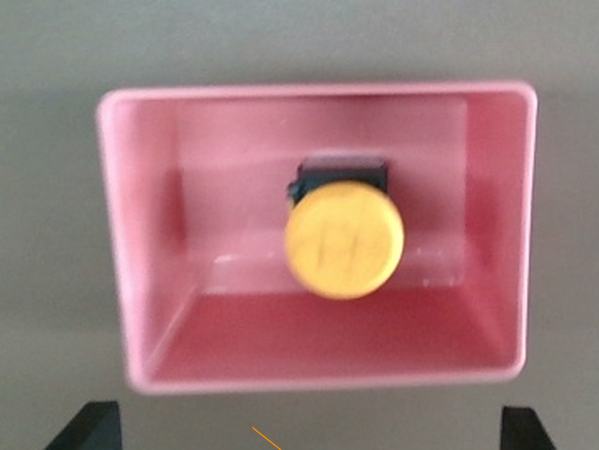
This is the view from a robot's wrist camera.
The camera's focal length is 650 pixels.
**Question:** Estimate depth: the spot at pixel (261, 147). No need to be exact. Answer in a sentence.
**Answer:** It's about 29 cm away.

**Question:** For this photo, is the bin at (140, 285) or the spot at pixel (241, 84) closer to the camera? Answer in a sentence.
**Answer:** It looks like the bin at (140, 285) is nearer.

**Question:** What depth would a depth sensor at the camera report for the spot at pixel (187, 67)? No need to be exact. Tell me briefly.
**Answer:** Roughly 28 cm.

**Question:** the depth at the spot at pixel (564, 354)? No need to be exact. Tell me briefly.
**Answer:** Roughly 31 cm.

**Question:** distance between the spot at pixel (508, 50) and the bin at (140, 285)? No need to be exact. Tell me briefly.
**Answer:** Somewhere around 18 cm.

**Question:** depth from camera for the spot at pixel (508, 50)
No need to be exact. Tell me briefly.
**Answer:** Roughly 27 cm.

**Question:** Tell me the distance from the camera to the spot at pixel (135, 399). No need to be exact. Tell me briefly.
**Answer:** Looks like 32 cm.

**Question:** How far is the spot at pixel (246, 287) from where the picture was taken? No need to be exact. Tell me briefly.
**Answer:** Close to 30 cm.

